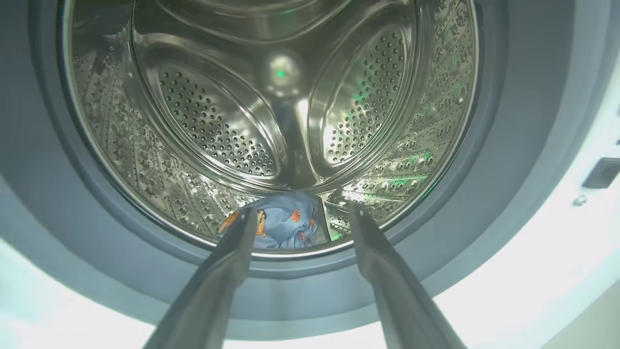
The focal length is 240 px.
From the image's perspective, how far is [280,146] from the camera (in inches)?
19.64

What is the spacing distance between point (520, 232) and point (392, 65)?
0.390 m

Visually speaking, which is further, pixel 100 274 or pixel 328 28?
pixel 328 28

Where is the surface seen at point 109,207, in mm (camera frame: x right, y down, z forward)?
(-157, 18, 185)

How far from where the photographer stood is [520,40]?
0.118 meters

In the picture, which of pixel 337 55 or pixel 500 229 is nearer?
pixel 500 229

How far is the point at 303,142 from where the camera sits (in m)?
0.499

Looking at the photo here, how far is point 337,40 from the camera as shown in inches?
16.12

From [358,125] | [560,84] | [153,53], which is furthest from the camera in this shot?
[358,125]

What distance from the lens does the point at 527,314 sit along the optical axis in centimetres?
19.5

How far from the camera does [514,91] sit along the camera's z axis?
131mm

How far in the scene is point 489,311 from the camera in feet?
0.665

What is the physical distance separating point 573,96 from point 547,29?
3.6 centimetres

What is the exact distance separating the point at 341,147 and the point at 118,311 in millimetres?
450

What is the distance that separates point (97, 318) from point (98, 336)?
0.021 m

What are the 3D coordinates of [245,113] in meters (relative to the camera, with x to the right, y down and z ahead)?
(-0.122, -0.137, 0.461)

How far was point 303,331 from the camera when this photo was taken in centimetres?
20.6

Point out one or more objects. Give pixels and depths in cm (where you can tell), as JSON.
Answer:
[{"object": "grey-blue gasket", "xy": [49, 194], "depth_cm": 14.0}, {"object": "blue printed garment", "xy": [286, 225]}, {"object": "washing machine", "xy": [557, 242], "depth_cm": 17.1}, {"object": "steel drum", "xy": [218, 120], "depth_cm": 46.6}]
